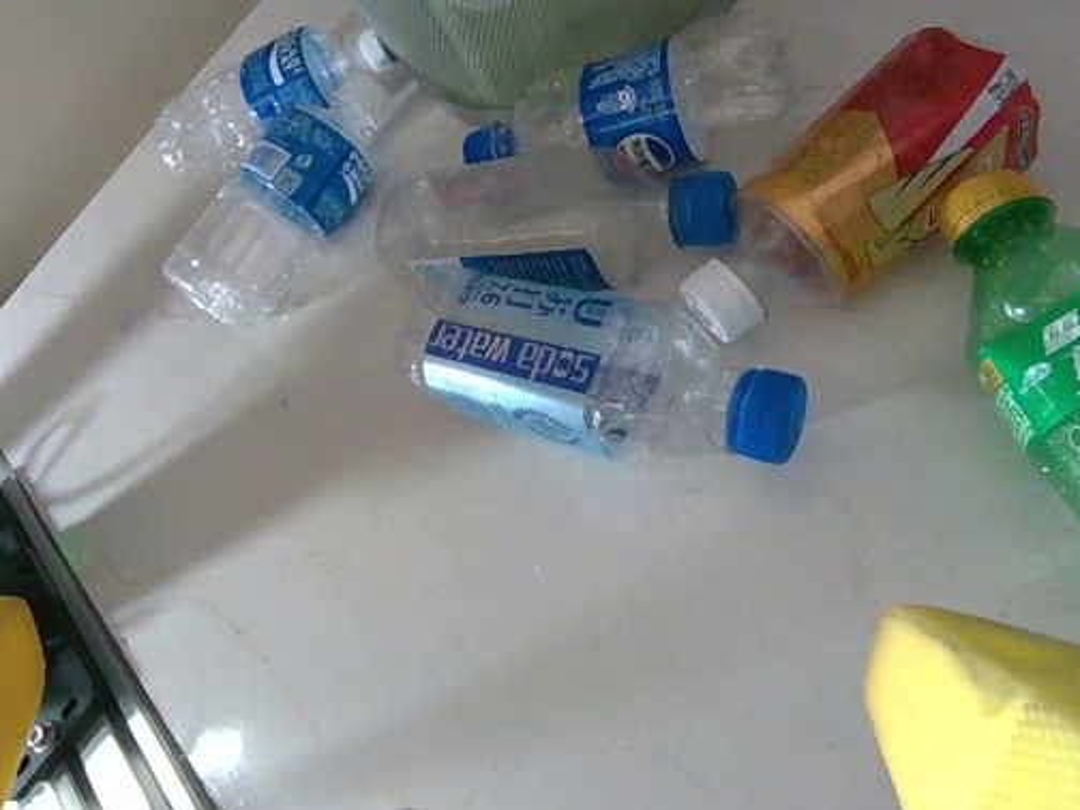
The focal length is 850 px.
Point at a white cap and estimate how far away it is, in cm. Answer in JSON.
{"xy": [714, 290], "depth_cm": 31.5}
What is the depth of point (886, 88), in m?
0.30
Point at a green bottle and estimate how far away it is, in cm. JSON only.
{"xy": [1053, 283], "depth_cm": 24.9}
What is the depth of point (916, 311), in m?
0.32
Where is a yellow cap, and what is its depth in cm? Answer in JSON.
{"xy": [982, 193], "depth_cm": 28.1}
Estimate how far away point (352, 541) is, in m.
0.39
